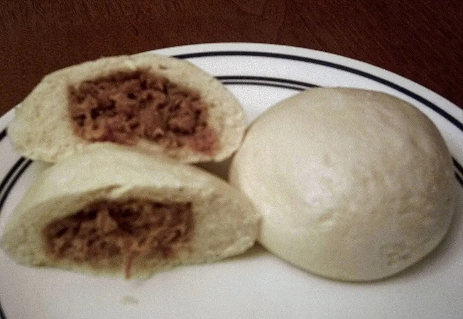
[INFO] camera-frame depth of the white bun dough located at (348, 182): 0.242 metres.
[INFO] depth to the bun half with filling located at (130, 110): 0.261 metres.
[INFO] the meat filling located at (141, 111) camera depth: 0.262 metres.
